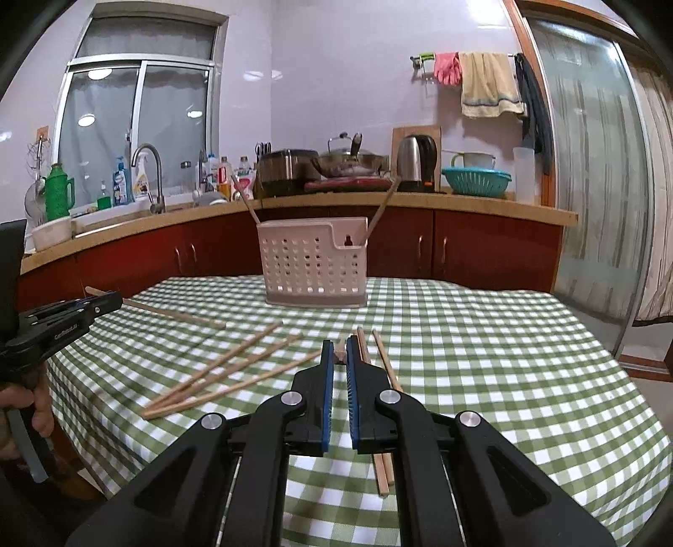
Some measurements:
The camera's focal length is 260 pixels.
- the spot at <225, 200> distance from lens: 105 centimeters
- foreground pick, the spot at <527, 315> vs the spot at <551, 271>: the spot at <527, 315>
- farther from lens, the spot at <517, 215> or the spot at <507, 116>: the spot at <507, 116>
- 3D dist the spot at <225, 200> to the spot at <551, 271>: 125 centimeters
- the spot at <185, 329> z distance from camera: 37 centimeters
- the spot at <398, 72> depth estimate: 101 centimeters
